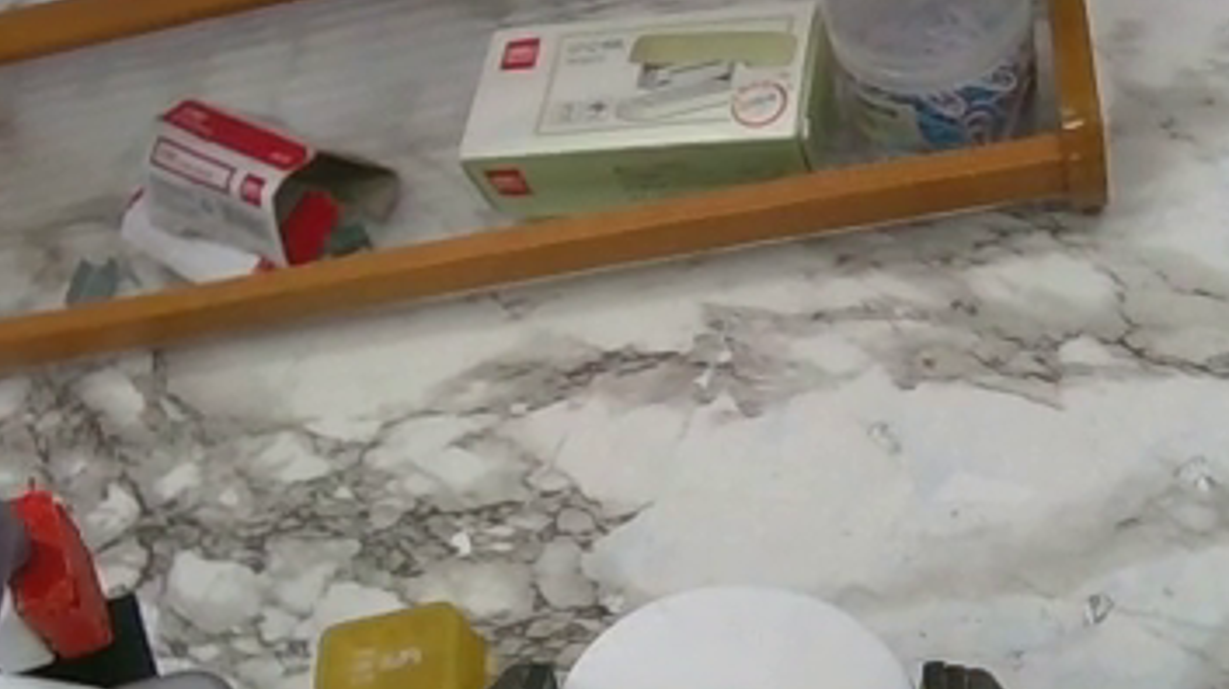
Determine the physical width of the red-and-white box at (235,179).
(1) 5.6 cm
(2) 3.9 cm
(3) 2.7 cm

2

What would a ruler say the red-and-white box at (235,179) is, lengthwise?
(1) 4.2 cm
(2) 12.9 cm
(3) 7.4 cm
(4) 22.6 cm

3

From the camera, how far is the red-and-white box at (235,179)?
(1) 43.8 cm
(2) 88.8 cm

1

